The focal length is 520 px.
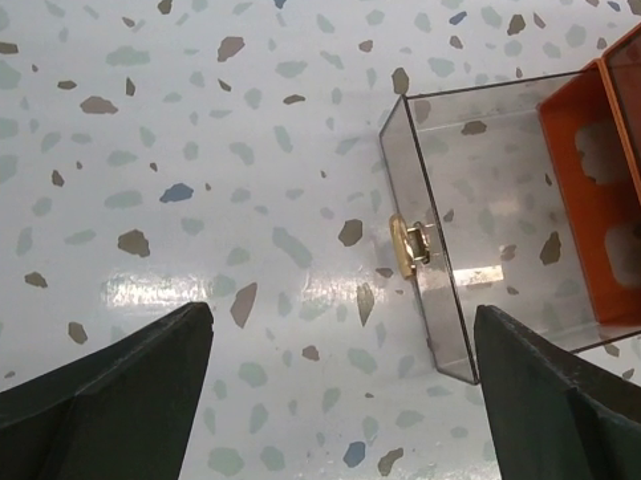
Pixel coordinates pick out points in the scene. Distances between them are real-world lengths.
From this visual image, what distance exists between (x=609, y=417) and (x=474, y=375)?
0.197m

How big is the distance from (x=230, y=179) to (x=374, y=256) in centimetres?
10.3

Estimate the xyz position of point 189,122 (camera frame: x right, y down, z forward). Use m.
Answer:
(-0.082, -0.074, 0.333)

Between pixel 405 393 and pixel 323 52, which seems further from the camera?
pixel 323 52

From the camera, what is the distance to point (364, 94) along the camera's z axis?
34.9 cm

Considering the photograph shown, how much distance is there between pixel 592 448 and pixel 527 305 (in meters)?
0.286

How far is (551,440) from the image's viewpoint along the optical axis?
0.086 m

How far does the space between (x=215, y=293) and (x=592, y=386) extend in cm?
25.9

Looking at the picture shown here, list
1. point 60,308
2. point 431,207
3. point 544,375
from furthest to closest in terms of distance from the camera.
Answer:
1. point 60,308
2. point 431,207
3. point 544,375

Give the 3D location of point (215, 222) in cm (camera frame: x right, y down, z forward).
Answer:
(-6.4, -1.1, 32.5)

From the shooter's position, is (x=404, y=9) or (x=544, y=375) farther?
(x=404, y=9)

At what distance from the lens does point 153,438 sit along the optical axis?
0.111 metres

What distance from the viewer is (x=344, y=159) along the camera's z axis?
13.40 inches

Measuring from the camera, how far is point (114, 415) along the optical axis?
9.5 centimetres

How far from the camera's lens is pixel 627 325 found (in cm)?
30.2

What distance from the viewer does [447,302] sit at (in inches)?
10.75

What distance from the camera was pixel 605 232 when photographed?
34.7 cm

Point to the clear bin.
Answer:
(467,241)
